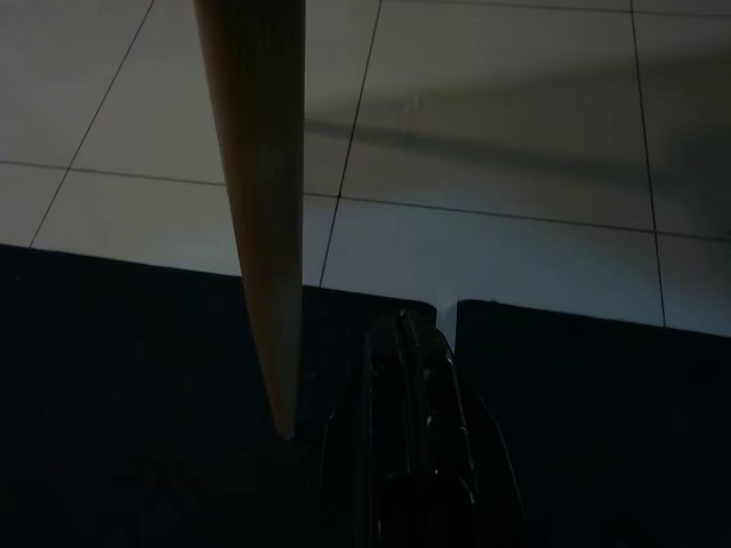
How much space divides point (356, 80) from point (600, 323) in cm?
68.9

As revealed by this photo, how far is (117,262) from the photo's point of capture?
2.861ft

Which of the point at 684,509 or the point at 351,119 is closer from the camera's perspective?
the point at 684,509

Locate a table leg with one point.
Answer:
(263, 194)

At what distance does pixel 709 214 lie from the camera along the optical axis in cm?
85.0

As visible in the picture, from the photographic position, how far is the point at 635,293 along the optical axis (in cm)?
79.6

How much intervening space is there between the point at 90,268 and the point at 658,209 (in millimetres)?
1068

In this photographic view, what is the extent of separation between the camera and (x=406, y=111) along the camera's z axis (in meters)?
0.963

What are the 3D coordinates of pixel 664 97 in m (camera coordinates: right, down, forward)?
(0.609, -0.361, 0.945)

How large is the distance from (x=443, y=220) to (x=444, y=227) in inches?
0.57

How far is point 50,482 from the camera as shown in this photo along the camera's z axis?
2.339 feet

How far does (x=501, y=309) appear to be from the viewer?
79.1 cm

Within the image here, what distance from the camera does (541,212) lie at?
0.866 meters

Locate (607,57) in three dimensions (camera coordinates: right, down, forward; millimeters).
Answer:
(515, -464, 991)

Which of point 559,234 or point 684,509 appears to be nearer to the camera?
point 684,509

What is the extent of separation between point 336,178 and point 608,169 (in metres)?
0.527

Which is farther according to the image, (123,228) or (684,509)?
(123,228)

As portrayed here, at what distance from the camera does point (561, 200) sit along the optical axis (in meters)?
0.875
